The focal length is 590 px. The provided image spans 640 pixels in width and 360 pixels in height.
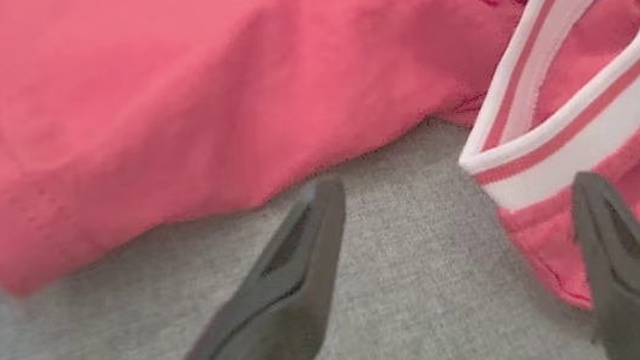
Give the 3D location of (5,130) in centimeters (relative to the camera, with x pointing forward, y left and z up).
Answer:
(16.3, 7.6, 1.3)

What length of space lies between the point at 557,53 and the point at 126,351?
4.96 inches

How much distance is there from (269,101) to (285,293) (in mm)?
91

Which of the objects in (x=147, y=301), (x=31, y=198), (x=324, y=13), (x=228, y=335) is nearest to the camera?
(x=228, y=335)

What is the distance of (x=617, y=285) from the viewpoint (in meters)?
0.075

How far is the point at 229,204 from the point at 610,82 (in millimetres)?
101

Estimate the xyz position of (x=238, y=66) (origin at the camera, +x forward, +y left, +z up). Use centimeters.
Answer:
(16.0, 2.1, 3.0)

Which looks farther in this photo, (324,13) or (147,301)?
(324,13)

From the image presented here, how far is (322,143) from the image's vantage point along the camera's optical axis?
0.165 meters

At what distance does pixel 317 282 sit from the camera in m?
0.088

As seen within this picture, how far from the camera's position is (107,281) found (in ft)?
0.504

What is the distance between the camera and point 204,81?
0.152m

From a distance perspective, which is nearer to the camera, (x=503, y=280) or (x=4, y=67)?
(x=503, y=280)

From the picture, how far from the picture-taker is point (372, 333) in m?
0.145

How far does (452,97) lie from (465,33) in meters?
0.021

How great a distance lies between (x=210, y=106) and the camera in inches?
5.97

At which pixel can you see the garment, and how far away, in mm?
(166, 31), 188 mm

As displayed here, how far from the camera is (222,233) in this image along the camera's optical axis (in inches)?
6.39
